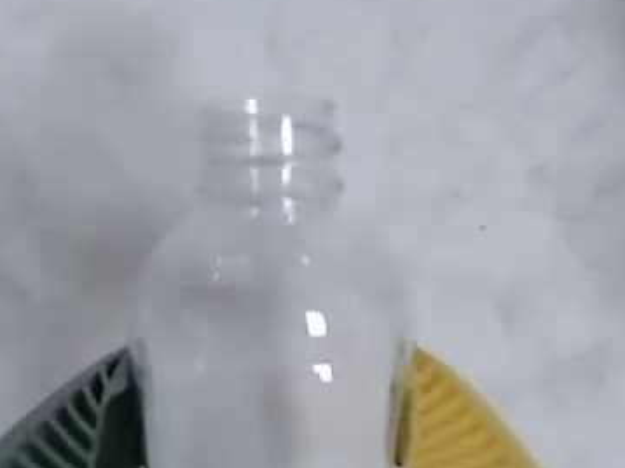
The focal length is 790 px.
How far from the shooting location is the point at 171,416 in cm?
13.5

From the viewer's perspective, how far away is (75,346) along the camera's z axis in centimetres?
15.9

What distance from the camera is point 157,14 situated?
0.156 m

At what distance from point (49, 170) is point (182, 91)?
1.24 inches

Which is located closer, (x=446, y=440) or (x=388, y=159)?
(x=446, y=440)

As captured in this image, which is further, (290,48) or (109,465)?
(290,48)

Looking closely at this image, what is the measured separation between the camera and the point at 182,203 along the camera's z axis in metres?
0.158

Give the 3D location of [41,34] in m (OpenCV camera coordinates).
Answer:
(-0.055, -0.040, 0.156)

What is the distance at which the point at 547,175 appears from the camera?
0.530 feet

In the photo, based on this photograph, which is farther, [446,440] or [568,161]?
[568,161]

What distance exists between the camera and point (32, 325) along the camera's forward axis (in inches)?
6.24

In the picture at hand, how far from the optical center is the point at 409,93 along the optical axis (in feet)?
0.523

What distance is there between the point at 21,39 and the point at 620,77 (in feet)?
0.388

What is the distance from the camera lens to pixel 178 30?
157 millimetres

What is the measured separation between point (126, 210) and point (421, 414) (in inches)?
2.94

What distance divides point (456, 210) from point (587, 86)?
34mm

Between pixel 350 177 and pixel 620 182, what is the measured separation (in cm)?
5.3

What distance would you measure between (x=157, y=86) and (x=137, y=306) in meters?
0.045

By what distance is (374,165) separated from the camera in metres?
0.160

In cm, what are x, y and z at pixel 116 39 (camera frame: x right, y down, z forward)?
(-3.9, -3.9, 15.6)

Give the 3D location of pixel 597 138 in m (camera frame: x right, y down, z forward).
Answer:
(0.055, -0.019, 0.162)
